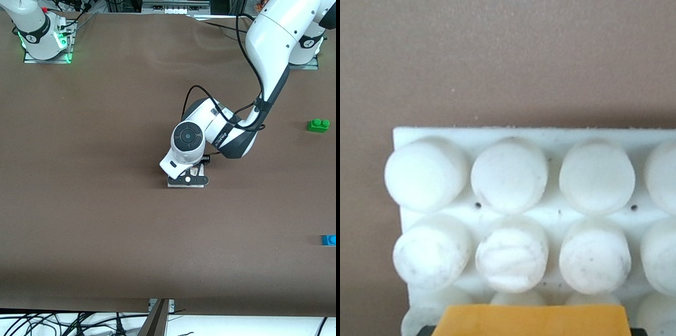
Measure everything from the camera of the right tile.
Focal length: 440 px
Q: Would the surface at (x=396, y=82) be more than 7.5 centimeters from the camera in this shot?
A: Yes.
Q: How far back from the lens is the surface at (x=511, y=265)? [centimeters] Round it.
A: 17 centimeters.
Q: Compute the depth of the surface at (x=465, y=127) in camera coordinates. [centimeters] Round it.
A: That's 18 centimeters.
Q: From where this photo was taken, how far away is the surface at (x=640, y=83)? [centimeters] Round it.
A: The depth is 17 centimeters.
Q: Measure the surface at (x=510, y=25) to the surface at (x=640, y=83), straight line. [centimeters] Round it.
A: They're about 5 centimeters apart.
Q: What distance separates the surface at (x=510, y=45) from the camera? [centimeters] Round it.
A: Approximately 17 centimeters.
Q: Tell me how far into the scene the surface at (x=413, y=220) sits, measured from the camera. [centimeters] Round it.
A: About 19 centimeters from the camera.
